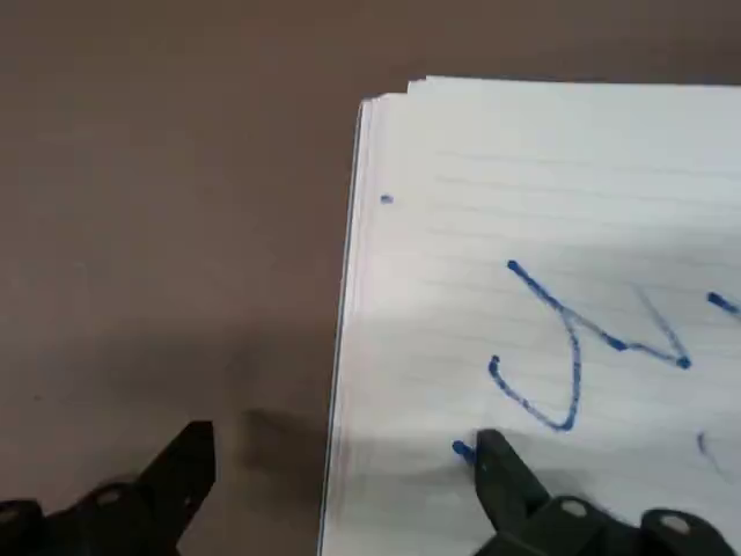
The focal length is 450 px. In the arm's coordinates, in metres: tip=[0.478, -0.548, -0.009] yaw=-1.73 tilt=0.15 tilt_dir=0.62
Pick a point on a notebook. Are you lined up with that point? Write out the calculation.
Notebook: pixel (541, 284)
Spot straight below the gripper: (348, 430)
Error right in the picture ≈ 0.062 m
Error up in the picture ≈ 0.051 m
Picture right, in the arm's axes = (cos(yaw), sin(yaw)) = (cos(-1.73), sin(-1.73)) = (-0.159, -0.987)
Picture up, in the arm's axes = (-sin(yaw), cos(yaw)) = (0.987, -0.159)
Move = error right * picture right + error up * picture up = 0.062 * (-0.159, -0.987) + 0.051 * (0.987, -0.159) = (0.040, -0.069) m
New position = tip + move = (0.478, -0.548) + (0.040, -0.069) = (0.518, -0.617) m
Length of the move = sqrt(0.040^2 + (-0.069)^2) = 0.080 m
Lined up (within 0.02 m)? 0.080 >= 0.02, so no
